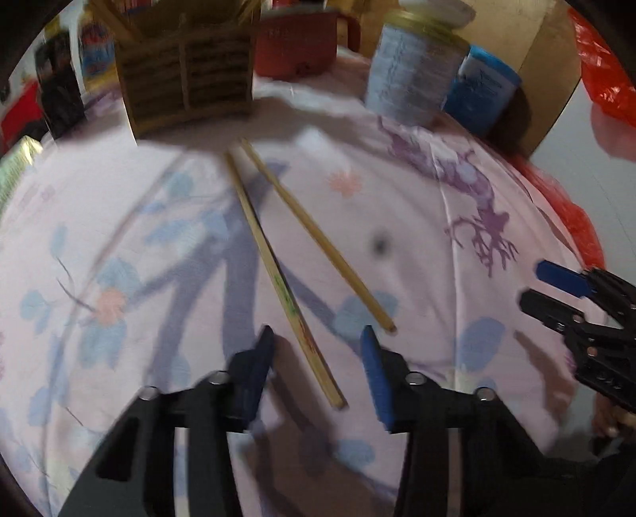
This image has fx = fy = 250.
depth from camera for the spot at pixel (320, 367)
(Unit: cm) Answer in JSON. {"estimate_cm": 12.3}
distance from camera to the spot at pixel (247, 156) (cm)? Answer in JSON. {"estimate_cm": 19.6}
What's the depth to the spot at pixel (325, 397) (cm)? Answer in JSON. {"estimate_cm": 11.6}
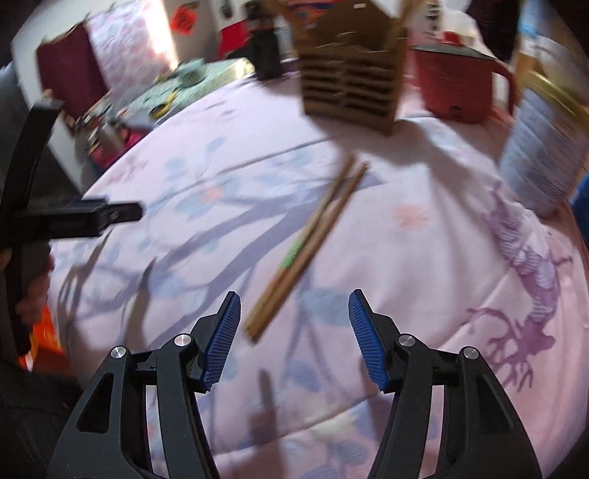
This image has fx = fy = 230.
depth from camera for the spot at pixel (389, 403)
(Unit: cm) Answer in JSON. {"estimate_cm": 11.1}
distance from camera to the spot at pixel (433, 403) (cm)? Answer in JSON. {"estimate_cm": 10.4}
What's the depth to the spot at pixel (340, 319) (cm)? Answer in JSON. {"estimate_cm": 15.0}
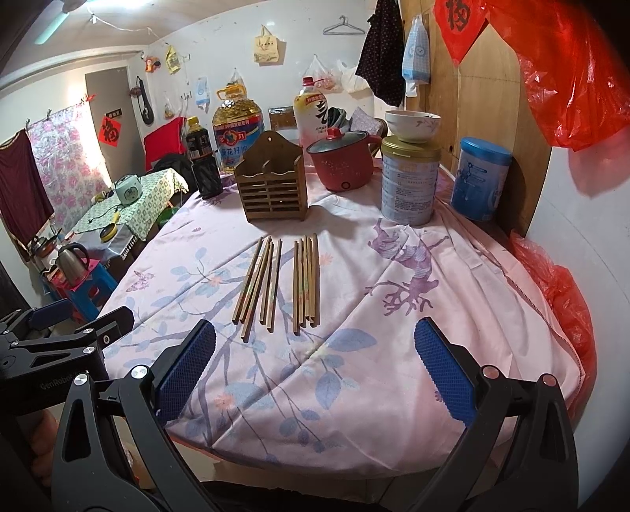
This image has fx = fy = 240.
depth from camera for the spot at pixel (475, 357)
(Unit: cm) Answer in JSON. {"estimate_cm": 23.9}
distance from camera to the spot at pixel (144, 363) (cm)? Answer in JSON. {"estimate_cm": 27.3}
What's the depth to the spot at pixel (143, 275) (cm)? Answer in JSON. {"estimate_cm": 43.9}
